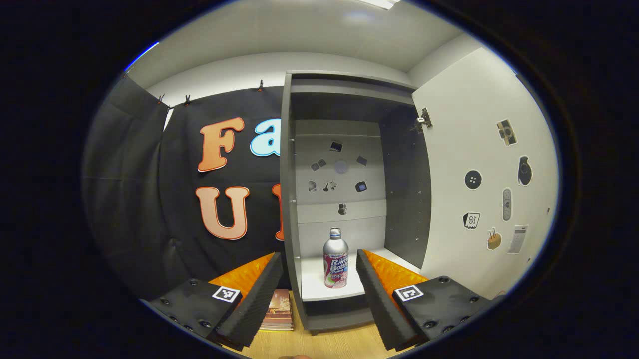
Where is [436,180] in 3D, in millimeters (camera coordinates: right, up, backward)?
(288, 3, -316)

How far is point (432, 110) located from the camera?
289 millimetres

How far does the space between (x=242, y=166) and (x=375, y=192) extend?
24.73 inches

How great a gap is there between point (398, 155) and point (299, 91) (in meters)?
0.404

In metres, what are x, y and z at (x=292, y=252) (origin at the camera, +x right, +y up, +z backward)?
(-0.053, -0.159, -0.283)

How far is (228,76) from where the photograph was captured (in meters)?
0.836

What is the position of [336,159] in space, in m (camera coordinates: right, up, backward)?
(0.067, 0.099, -0.615)

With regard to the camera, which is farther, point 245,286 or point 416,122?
point 416,122

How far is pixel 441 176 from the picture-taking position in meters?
0.296

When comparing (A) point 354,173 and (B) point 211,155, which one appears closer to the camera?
(A) point 354,173

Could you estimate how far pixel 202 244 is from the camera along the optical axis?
2.192 ft

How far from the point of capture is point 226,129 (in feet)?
2.434

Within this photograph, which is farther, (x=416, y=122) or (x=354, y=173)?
(x=354, y=173)

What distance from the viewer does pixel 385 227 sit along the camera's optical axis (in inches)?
23.55

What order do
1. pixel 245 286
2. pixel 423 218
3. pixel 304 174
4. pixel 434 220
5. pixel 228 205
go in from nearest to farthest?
1. pixel 245 286
2. pixel 434 220
3. pixel 423 218
4. pixel 304 174
5. pixel 228 205

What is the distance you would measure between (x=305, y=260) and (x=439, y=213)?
47.4 cm

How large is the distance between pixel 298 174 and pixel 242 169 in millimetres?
326

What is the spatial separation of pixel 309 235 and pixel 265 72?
49.52 inches

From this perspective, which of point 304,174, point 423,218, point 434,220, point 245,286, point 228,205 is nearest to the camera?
point 245,286

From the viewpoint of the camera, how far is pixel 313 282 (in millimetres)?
362

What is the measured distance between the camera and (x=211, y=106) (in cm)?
73.1

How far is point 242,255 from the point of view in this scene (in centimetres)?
68.0

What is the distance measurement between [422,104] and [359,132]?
33.4 centimetres
